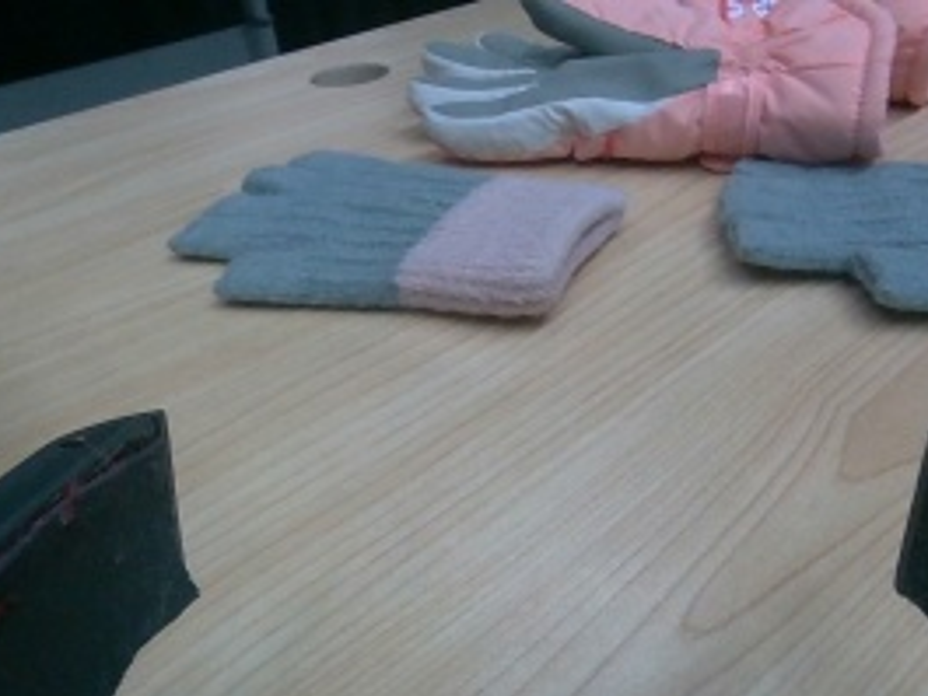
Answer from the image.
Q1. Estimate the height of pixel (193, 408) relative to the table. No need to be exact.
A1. 0 inches

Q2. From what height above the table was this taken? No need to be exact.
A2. 5 inches

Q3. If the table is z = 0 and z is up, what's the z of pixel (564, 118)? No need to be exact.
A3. 1 inch

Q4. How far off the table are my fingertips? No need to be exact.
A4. 2 inches

